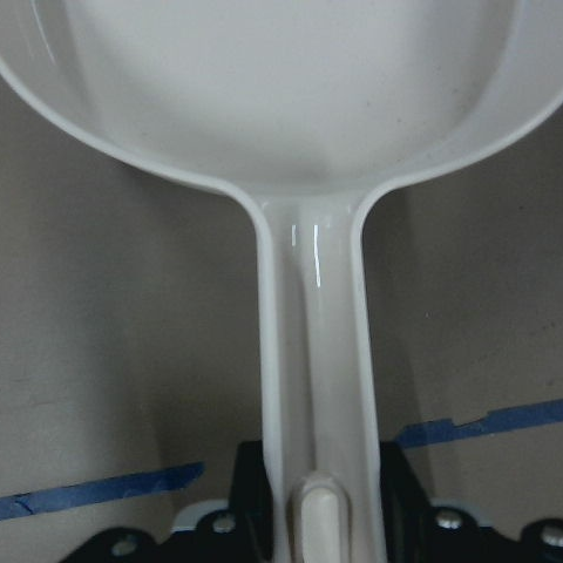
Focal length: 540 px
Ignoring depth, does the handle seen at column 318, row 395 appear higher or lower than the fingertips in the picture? Higher
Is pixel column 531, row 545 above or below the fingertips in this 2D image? Below
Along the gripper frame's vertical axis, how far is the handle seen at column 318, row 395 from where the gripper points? Up 23 millimeters
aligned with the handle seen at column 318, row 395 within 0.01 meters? No
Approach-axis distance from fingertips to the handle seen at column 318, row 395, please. Approximately 7 millimeters
